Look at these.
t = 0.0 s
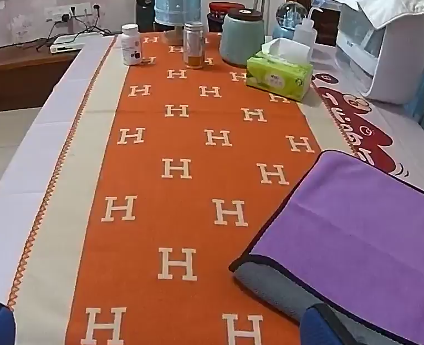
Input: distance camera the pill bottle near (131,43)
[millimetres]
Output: 780
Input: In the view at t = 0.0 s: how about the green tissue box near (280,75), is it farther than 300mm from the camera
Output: Yes
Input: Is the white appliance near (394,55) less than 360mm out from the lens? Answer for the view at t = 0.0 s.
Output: No
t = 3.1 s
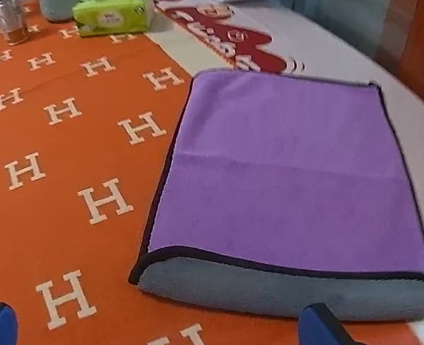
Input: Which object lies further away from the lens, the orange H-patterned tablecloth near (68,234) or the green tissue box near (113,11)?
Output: green tissue box
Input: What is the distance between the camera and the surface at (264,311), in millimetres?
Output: 254
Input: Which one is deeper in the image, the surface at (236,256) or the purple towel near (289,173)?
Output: purple towel near (289,173)
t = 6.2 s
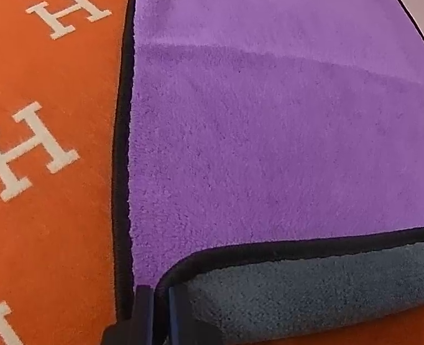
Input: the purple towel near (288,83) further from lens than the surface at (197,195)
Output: Yes
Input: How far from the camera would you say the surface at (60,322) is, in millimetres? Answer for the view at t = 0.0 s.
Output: 313
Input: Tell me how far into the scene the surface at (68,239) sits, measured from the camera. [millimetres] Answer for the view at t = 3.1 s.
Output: 296
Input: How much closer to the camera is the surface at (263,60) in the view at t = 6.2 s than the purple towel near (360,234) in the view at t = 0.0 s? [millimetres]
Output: 236
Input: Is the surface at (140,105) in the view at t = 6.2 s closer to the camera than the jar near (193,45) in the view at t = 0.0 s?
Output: Yes
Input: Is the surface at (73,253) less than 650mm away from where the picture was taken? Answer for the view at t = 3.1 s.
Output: Yes
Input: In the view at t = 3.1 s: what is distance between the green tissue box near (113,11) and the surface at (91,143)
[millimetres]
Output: 294
